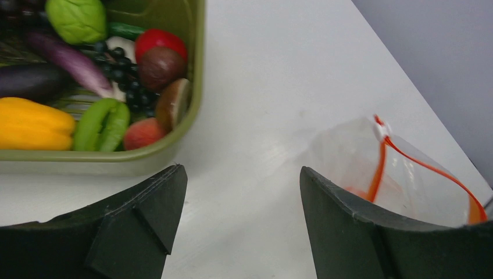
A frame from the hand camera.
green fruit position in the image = column 75, row 17
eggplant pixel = column 64, row 55
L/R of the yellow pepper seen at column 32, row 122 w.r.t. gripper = left
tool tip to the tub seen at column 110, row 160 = 5.1 inches
